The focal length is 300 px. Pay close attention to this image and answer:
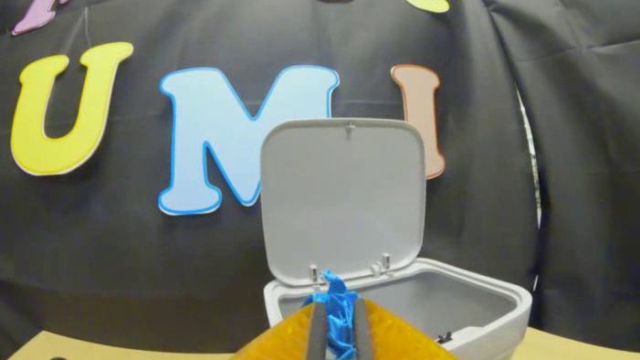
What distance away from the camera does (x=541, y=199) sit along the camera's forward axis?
64.9 cm

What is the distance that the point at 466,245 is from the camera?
706mm

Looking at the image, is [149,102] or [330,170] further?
[149,102]

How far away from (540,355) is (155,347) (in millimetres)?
808

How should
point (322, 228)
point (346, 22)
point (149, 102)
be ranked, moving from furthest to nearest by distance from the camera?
point (346, 22), point (149, 102), point (322, 228)

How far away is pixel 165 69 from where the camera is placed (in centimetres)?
51.5

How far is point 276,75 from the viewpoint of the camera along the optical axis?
1.983 feet

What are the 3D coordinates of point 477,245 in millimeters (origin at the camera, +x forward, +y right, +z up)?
(700, 428, -205)

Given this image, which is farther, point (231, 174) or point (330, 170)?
point (231, 174)

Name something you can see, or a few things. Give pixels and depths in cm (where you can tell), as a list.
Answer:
- open bin [482, 298]: 21.9 cm
- blue crumpled paper [334, 289]

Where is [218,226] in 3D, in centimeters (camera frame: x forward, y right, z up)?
(54.1, -19.9, -10.2)

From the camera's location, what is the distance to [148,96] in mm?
500

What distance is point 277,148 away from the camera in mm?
328

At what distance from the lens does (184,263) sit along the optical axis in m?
0.513

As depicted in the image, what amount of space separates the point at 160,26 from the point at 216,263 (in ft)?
1.974

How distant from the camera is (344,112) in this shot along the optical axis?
658mm

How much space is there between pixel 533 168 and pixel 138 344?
45.62 inches

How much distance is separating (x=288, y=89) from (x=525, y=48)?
0.756 meters
